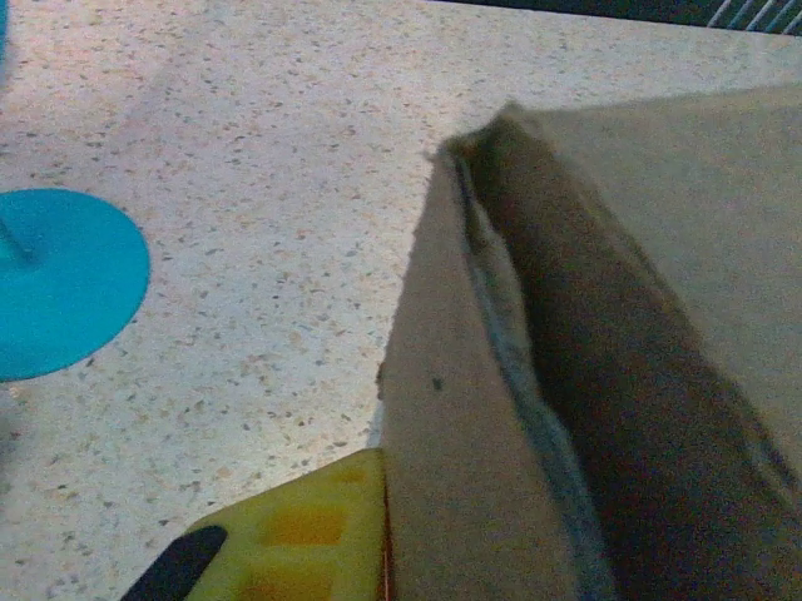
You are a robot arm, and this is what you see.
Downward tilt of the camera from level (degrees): 59
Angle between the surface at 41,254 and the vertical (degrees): 88
